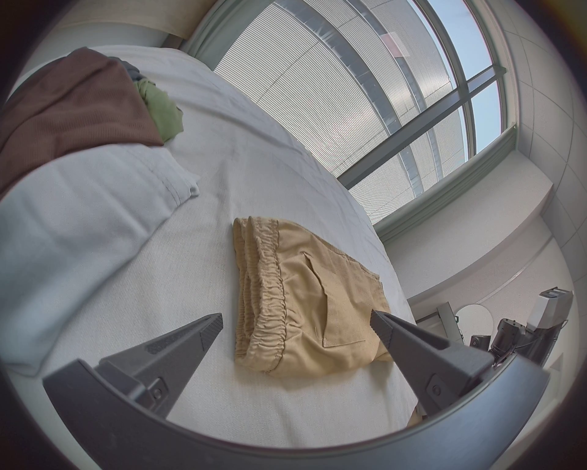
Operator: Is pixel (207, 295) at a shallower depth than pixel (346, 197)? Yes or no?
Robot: yes
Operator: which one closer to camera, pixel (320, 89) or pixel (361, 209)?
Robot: pixel (320, 89)
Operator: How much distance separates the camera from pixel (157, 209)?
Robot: about 0.110 meters
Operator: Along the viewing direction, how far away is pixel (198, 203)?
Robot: about 0.167 meters
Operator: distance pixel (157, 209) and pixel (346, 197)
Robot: about 1.050 meters
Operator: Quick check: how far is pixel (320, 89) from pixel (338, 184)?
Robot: about 0.699 meters
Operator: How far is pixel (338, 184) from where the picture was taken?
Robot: about 1.128 meters
